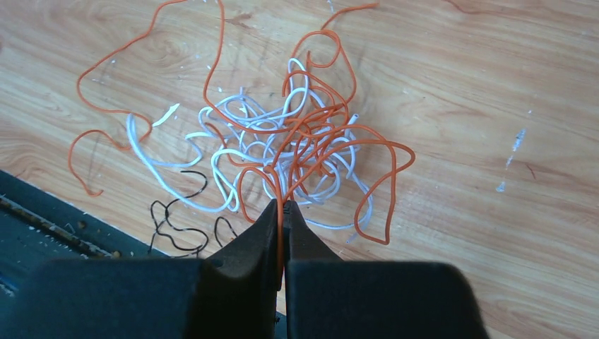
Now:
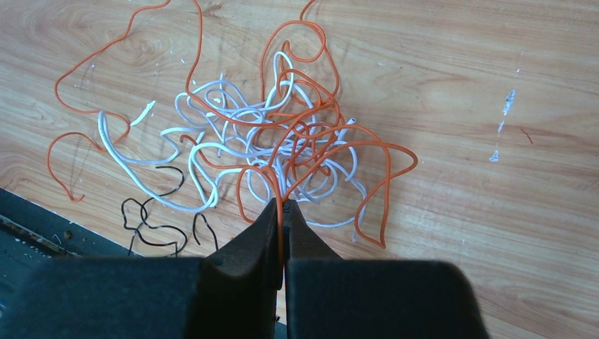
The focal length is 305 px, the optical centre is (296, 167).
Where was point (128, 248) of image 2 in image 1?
[148, 244]
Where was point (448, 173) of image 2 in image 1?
[458, 198]
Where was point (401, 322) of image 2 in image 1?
on the gripper
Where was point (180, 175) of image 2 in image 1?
[203, 179]
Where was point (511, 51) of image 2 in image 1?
[525, 93]
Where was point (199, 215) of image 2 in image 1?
[221, 219]
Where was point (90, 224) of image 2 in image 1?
[108, 219]
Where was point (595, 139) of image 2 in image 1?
[589, 180]
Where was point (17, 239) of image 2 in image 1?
[31, 227]
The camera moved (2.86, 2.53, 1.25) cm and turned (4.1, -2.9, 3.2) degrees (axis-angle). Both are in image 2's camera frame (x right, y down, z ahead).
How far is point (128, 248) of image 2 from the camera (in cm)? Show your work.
Same point in image 1: (148, 244)
Lens distortion: small
Corrected for the turn = (148, 244) rotated by (-4.1, 2.9, -3.2) degrees = (169, 273)
Shift in x = 169 − 128 = 41 px
Pixels from centre = 169 − 296 = -127 px
Depth = (focal length × move right − pixels from centre × move ahead) ÷ shift = (305 × 2.86 − (-127) × 1.25) ÷ 41 = (872.3 − (-158.75)) ÷ 41 = 1031.05 ÷ 41 = 25.1 cm
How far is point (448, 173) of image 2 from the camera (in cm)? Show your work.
Same point in image 1: (458, 198)
Lens distortion: small
Corrected for the turn = (458, 198) rotated by (-4.1, 2.9, -3.2) degrees = (482, 212)
Shift in y = 212 − 173 = 39 px
Pixels from centre = 212 − 167 = 45 px
Depth = (focal length × move down − pixels from centre × move ahead) ÷ shift = (305 × 2.53 − 45 × 1.25) ÷ 39 = (771.65 − 56.25) ÷ 39 = 715.4 ÷ 39 = 18.3 cm
